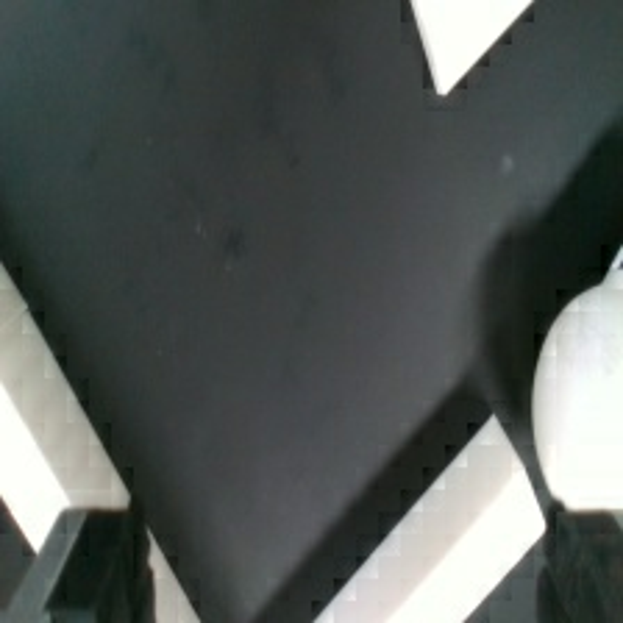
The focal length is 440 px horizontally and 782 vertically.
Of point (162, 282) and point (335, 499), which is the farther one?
point (335, 499)

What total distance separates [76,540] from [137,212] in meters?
0.13

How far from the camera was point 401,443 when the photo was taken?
21.1 cm

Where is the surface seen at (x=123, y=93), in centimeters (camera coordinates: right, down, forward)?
(-7.9, -4.9, 18.1)

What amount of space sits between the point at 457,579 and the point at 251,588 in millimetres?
99

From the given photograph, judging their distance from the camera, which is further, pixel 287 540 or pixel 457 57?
pixel 287 540

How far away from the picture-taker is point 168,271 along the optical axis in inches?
7.62

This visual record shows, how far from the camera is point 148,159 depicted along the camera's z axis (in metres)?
0.18

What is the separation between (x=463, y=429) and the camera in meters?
0.21

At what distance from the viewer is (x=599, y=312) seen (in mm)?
168

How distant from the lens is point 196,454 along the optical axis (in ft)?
0.68

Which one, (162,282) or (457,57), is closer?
(457,57)

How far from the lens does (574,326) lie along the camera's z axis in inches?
6.81

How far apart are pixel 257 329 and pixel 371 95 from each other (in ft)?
0.25

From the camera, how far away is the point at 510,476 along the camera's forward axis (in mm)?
182

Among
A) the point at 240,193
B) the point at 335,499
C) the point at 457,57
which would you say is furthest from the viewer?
the point at 335,499

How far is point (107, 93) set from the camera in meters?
0.18

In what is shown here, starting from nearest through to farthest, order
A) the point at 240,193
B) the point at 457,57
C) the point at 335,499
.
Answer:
1. the point at 457,57
2. the point at 240,193
3. the point at 335,499

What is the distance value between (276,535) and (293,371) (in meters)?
0.05

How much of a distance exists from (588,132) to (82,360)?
0.23m

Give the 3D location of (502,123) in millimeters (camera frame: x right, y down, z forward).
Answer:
(79, -44, 188)

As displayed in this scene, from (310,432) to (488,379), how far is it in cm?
8.5

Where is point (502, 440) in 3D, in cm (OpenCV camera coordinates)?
(8.2, 3.3, 19.5)
